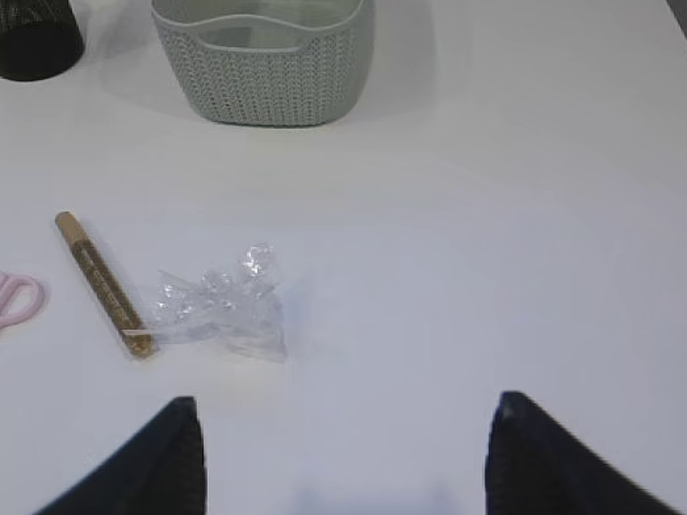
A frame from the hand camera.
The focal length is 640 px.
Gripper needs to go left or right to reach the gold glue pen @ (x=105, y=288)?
Left.
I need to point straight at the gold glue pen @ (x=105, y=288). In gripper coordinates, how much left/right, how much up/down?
Left: 14.0 cm / down: 9.6 cm.
